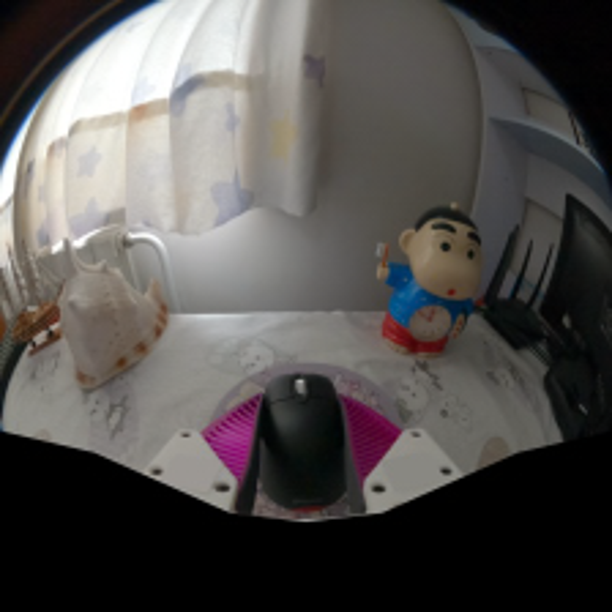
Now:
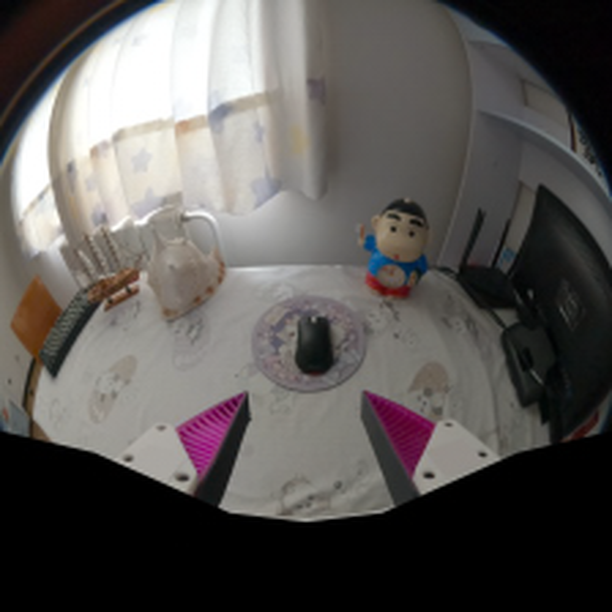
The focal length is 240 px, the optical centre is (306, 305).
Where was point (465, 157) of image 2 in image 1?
[477, 171]
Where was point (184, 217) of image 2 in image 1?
[126, 240]
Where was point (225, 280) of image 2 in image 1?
[166, 332]
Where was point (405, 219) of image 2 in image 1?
[462, 232]
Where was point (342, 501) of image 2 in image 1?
out of view
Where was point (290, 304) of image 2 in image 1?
[270, 379]
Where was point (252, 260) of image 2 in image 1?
[212, 306]
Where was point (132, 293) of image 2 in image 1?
[54, 338]
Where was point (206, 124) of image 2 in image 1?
[166, 109]
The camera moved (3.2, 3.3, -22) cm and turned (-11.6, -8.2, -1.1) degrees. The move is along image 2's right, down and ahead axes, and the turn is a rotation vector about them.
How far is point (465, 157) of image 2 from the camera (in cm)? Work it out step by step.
Match in image 1: (477, 171)
Lens distortion: too large to triangulate
Estimated depth ≈ 51.9 cm
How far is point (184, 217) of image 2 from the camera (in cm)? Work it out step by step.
Match in image 1: (126, 240)
Lens distortion: too large to triangulate
Estimated depth ≈ 69.2 cm
